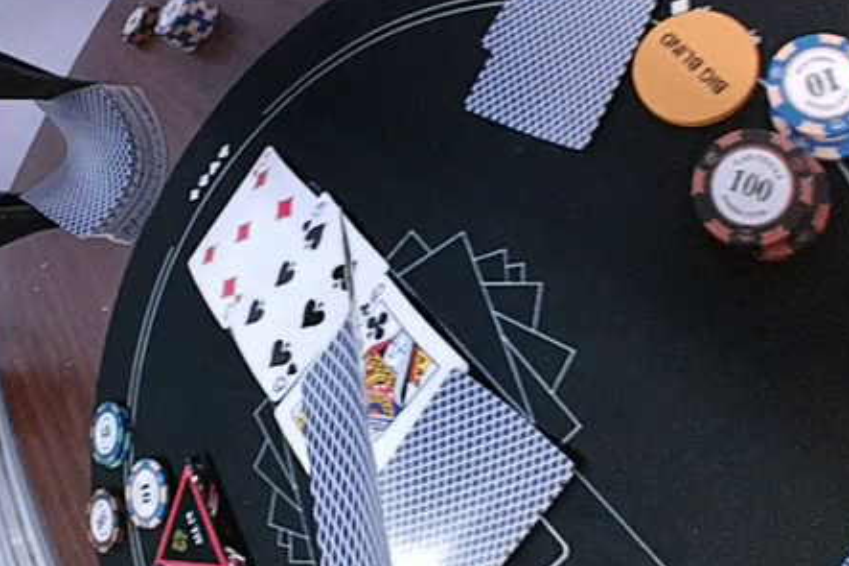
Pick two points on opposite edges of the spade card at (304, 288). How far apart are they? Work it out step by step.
True size ≈ 8.4 cm
Endpoints: (247, 361), (354, 227)
Size in the image = √((354 − 247)² + (361 − 227)²) = 171 px
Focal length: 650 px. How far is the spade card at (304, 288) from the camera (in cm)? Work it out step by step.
Distance = focal length × true size ÷ size in the image = 650 × 8.4 ÷ 171 = 31.9 cm
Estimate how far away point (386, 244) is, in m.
0.282
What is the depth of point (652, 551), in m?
0.183
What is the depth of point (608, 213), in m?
0.224
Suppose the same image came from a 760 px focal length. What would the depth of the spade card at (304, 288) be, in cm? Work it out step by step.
Distance = focal length × true size ÷ size in the image = 760 × 8.4 ÷ 171 = 37.3 cm
